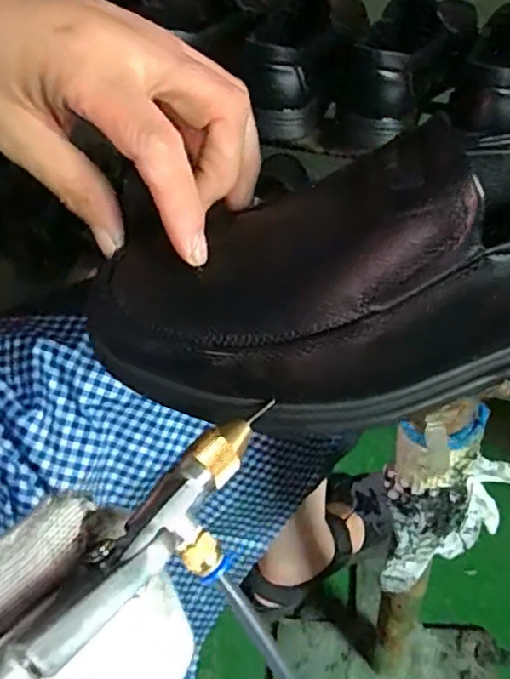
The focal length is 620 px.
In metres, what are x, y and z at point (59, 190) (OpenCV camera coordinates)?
(-0.075, -0.059, 0.248)

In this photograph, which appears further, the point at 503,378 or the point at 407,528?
the point at 407,528

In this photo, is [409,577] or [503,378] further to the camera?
[409,577]

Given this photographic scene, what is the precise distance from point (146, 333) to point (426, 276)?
10.4cm

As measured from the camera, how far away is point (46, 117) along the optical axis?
235 millimetres

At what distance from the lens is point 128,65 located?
22.0 centimetres

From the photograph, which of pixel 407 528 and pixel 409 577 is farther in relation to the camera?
pixel 409 577

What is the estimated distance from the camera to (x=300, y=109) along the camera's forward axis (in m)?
0.578

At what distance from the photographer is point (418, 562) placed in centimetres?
43.4

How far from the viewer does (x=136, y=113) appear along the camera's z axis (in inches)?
8.29

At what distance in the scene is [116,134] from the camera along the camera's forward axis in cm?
21.4

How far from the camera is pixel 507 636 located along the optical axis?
79.0 cm

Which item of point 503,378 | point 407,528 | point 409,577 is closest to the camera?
point 503,378

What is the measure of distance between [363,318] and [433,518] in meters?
0.228

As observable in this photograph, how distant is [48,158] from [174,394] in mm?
101

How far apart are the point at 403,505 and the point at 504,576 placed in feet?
1.867

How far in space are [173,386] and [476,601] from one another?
746 mm

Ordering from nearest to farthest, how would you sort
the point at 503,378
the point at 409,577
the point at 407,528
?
1. the point at 503,378
2. the point at 407,528
3. the point at 409,577

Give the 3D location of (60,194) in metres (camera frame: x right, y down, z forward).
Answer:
(-0.075, -0.058, 0.249)

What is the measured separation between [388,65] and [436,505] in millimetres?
371

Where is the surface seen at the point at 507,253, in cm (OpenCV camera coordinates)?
(8.5, -2.9, 19.8)

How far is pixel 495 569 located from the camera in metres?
0.856

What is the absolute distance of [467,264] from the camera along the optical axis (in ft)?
0.653
